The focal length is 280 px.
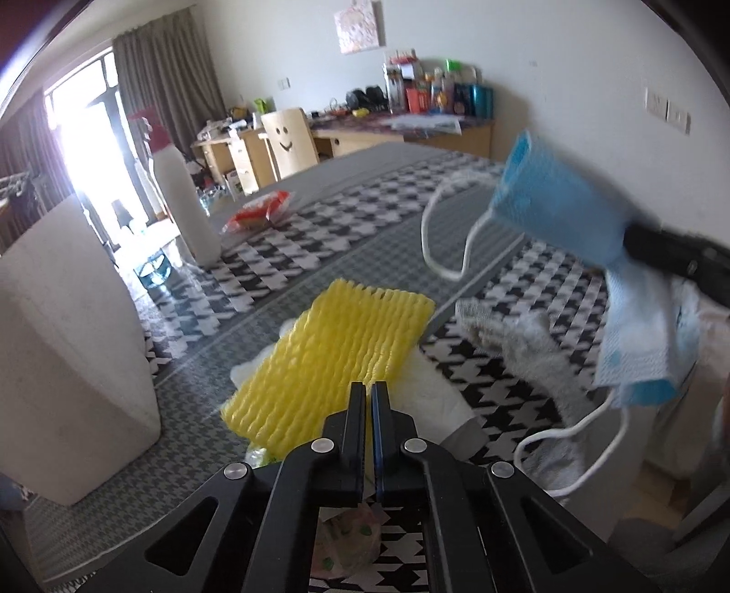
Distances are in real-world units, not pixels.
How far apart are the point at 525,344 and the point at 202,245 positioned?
1.004 ft

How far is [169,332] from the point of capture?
21.7 cm

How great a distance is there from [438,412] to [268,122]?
1.293 metres

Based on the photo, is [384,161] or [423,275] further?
[384,161]

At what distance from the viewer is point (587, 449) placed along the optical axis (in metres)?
0.111

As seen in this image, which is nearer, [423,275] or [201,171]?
[423,275]

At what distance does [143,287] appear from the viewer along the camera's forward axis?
280mm

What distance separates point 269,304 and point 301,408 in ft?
0.416

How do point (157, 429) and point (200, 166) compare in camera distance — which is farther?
point (200, 166)

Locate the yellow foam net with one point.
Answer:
[337, 346]

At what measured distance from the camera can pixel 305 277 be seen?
0.240m

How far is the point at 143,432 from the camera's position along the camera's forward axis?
13.0 centimetres

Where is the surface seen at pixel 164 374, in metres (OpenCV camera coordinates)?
(-0.167, 0.047, 0.184)

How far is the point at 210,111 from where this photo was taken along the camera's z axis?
2317 millimetres

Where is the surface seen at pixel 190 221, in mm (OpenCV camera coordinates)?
(-183, -100, 238)

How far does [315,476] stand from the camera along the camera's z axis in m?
0.072

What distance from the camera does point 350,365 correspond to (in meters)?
0.136

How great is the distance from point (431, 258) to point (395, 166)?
27.1 centimetres
